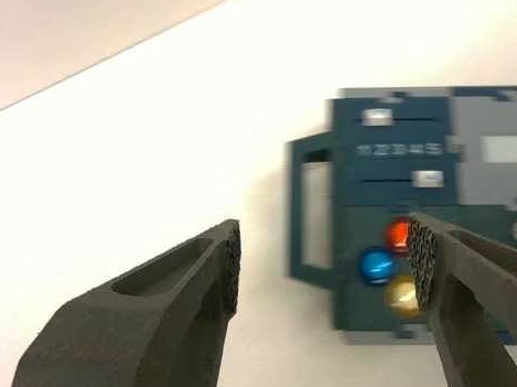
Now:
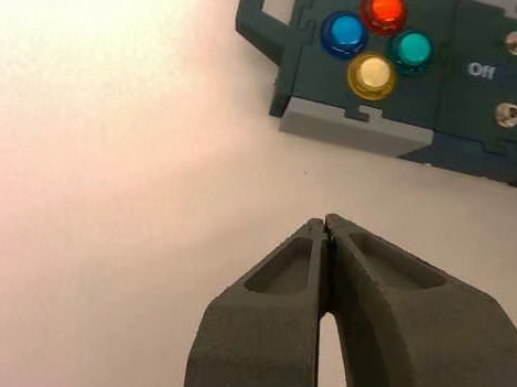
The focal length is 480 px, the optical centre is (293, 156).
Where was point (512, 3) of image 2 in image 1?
[510, 198]
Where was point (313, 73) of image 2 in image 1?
[358, 306]
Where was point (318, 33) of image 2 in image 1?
[354, 271]
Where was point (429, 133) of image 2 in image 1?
hidden
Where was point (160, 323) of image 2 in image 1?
out of view
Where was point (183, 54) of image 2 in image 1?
[249, 286]
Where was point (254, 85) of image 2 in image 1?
[312, 298]
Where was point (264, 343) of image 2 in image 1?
on the gripper
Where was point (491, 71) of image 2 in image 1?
hidden
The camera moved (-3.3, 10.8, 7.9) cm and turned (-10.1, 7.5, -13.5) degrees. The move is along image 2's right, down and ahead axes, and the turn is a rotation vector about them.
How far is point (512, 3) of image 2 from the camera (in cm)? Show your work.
In image 1: (510, 198)
Lens distortion: small
Without the rotation = (510, 198) rotated by (10.1, -7.5, 13.5) degrees = (432, 154)
Shift in y = 154 − 3 = 151 px
Pixels from centre = 154 − 156 = -2 px
Depth = (focal length × move down − pixels from centre × move ahead) ÷ shift = (480 × 10.8 − (-2) × 7.9) ÷ 151 = (5184 − (-15.8)) ÷ 151 = 5199.8 ÷ 151 = 34.4 cm
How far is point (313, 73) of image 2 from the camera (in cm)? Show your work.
In image 1: (358, 306)
Lens distortion: small
Without the rotation = (358, 306) rotated by (10.1, -7.5, 13.5) degrees = (268, 220)
Shift in y = 220 − 73 = 147 px
Pixels from centre = 220 − 156 = 64 px
Depth = (focal length × move down − pixels from centre × move ahead) ÷ shift = (480 × 10.8 − 64 × 7.9) ÷ 147 = (5184 − 505.6) ÷ 147 = 4678.4 ÷ 147 = 31.8 cm
